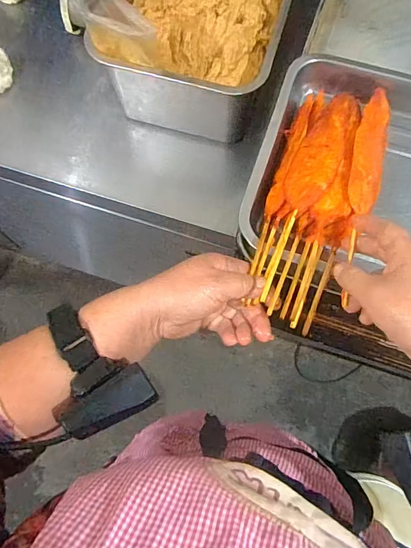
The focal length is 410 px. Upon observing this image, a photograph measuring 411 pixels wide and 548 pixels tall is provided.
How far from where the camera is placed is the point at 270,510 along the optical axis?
0.259 metres

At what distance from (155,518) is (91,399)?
0.336ft

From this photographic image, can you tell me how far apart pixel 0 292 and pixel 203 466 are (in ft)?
4.289

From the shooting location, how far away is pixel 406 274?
0.981ft

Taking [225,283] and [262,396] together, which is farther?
[262,396]

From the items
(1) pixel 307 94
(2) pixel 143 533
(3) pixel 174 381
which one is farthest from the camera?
(3) pixel 174 381

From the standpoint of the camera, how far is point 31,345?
33.0 cm

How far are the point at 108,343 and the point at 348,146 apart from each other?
30.5cm

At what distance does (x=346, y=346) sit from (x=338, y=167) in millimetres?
262

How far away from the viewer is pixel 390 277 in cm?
30.7

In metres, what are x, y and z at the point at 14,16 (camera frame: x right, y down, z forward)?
(-0.368, -0.495, 0.798)

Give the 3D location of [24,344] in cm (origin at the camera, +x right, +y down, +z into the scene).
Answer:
(-14.5, 5.7, 33.2)

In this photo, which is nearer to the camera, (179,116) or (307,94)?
(307,94)

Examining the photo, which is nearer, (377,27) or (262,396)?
(377,27)

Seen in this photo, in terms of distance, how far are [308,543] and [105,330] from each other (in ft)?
0.665

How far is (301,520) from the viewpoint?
26.0 cm

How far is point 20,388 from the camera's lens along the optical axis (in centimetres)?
31.9

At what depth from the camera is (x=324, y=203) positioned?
15.22 inches

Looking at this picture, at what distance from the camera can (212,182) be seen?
0.721 metres

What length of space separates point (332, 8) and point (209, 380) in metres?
1.070

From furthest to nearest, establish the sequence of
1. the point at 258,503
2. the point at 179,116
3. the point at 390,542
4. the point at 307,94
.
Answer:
the point at 179,116, the point at 307,94, the point at 390,542, the point at 258,503

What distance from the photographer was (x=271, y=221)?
1.348 ft

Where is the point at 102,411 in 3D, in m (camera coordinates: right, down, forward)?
(-0.077, 0.103, 0.310)
